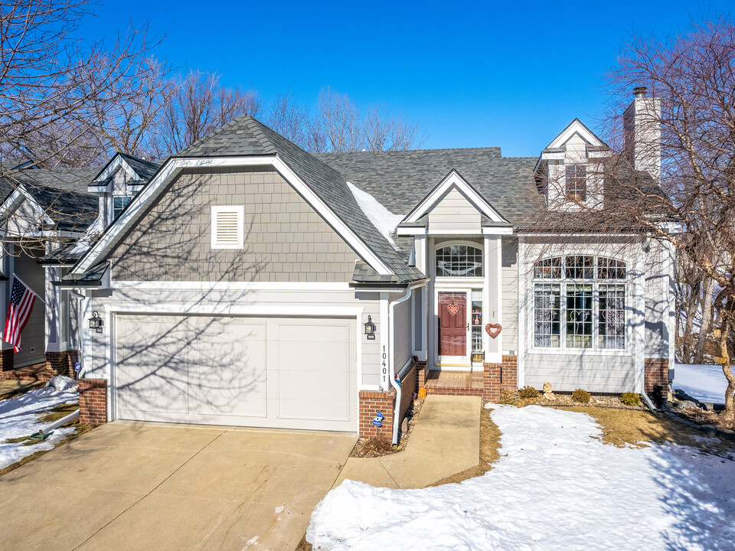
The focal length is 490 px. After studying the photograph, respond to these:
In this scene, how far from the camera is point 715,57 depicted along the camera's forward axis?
8744mm

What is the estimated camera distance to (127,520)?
6140 mm

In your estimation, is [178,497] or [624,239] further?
[624,239]

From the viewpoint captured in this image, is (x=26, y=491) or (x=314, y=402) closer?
(x=26, y=491)

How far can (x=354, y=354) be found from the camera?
9007 mm

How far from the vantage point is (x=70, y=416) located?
9.87 m

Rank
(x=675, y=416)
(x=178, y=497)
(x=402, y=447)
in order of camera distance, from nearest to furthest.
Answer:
(x=178, y=497) < (x=402, y=447) < (x=675, y=416)

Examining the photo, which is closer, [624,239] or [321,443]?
[321,443]

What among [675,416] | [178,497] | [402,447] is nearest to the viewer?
[178,497]

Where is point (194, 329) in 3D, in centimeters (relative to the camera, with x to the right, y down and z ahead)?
(-335, 105, 957)

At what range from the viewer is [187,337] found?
9.59 metres

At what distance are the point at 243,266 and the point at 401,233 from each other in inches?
146

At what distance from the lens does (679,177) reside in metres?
9.03

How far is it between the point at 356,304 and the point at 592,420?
18.0ft

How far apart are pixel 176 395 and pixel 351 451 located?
3.80 meters

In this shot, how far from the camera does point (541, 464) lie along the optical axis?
7781 millimetres

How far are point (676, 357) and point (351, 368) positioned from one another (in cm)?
2468

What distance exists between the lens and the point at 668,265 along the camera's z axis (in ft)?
37.5

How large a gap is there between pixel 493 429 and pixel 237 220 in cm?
630

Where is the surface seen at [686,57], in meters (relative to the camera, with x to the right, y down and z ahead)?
(5.83, -4.00, 9.06)

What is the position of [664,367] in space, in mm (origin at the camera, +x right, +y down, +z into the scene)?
(6867, 2129, 11437)

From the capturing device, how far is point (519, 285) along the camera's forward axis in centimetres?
1200

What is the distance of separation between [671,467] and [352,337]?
5465 mm
